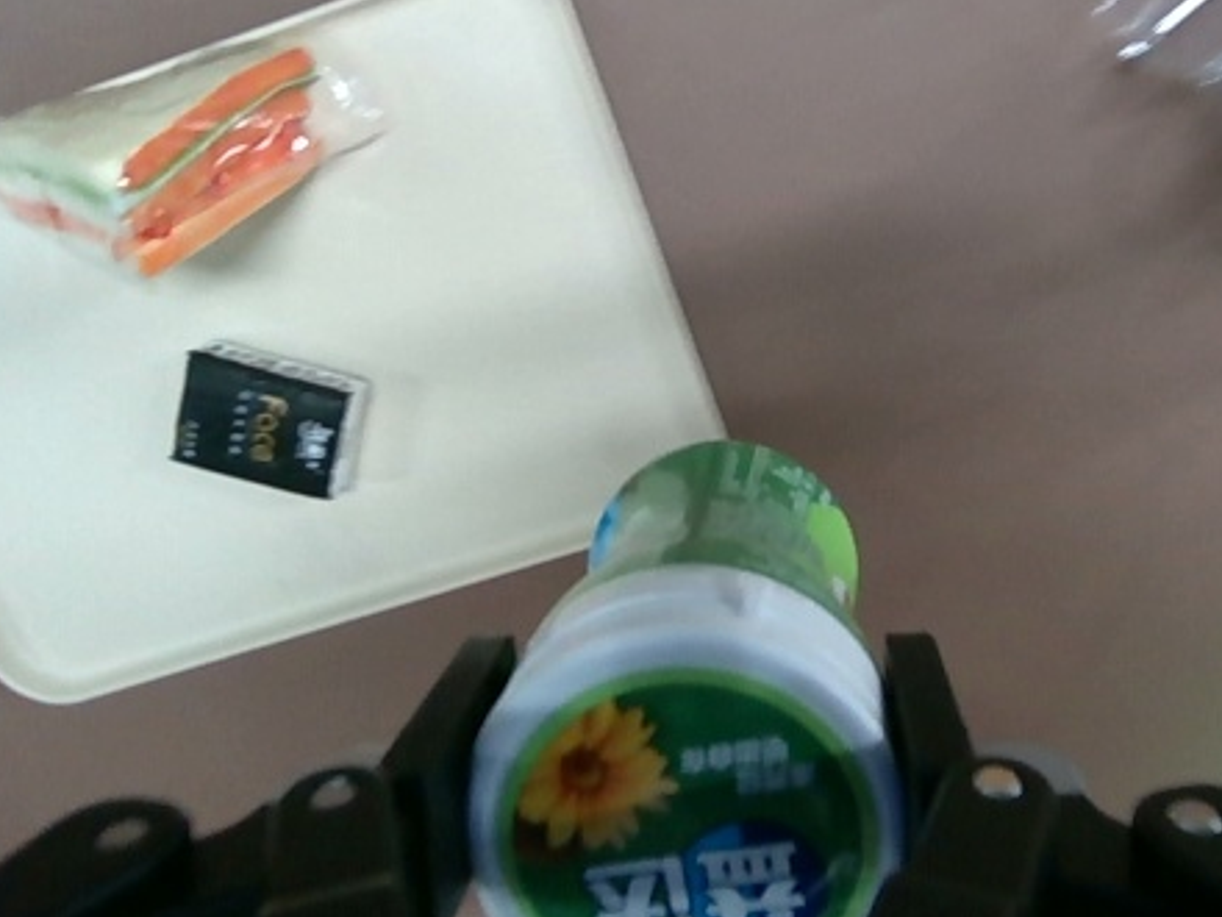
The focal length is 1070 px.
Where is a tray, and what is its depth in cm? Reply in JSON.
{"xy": [509, 334], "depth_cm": 48.9}
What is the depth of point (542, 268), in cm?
48.1
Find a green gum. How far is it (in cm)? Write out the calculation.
Location: (695, 721)
Opposite edges: (495, 705), (881, 705)
Size in pixels = 881 - 495 = 386 px
Actual size ≈ 4.5 cm
Depth = focal length * actual size / size in pixels = 1070 * 4.5 / 386 = 12.5 cm
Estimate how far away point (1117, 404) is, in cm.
50.3
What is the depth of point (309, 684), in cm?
53.9
